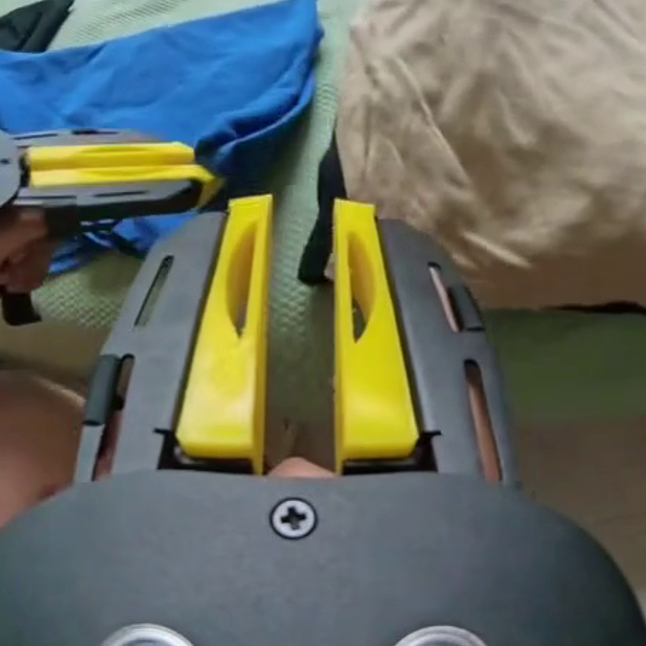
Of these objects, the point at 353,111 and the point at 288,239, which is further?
the point at 288,239

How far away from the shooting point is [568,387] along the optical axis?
305 millimetres

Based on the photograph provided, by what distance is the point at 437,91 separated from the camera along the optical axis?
215 mm

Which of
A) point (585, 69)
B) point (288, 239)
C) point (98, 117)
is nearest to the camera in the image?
point (585, 69)

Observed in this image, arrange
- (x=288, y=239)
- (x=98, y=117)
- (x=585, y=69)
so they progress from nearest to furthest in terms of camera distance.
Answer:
(x=585, y=69) → (x=288, y=239) → (x=98, y=117)

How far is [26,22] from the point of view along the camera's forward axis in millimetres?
425

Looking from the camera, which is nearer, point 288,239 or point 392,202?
point 392,202

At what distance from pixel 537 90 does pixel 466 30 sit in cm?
6.2

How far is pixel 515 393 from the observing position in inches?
12.12

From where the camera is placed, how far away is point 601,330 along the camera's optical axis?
0.293 meters

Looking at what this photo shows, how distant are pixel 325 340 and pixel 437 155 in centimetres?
16.5

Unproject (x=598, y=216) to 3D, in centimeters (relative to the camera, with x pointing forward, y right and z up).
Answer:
(20.4, 16.9, 5.4)

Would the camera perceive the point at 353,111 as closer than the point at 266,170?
Yes

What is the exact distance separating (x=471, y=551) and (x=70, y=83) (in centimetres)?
60.0

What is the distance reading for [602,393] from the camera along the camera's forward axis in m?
0.305

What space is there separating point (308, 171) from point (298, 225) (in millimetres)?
55

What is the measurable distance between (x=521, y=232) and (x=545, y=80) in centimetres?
10.3

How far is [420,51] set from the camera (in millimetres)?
214

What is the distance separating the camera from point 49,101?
15.27 inches

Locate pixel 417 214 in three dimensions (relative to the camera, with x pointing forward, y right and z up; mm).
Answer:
(228, 57, 63)

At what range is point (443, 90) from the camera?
0.702ft

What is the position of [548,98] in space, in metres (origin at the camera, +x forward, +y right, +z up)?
(0.203, 0.149, 0.134)

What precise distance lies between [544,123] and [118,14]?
64.1 centimetres
